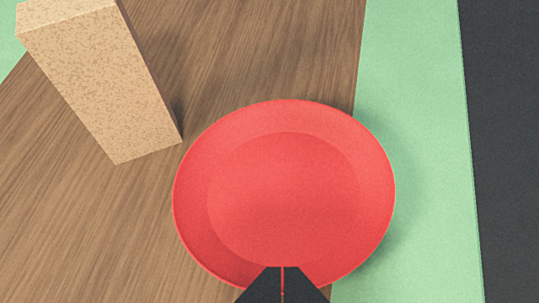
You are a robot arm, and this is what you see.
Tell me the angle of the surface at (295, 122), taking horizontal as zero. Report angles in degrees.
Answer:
29 degrees
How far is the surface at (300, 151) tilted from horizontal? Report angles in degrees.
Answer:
0 degrees
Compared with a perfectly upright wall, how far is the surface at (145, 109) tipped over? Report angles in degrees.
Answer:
0 degrees
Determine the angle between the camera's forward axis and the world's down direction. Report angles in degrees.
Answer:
36 degrees
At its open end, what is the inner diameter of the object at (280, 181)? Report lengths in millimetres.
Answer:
146 millimeters
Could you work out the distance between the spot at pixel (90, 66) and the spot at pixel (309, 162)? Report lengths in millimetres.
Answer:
157 millimeters
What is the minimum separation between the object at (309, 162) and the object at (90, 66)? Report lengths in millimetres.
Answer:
21 millimeters
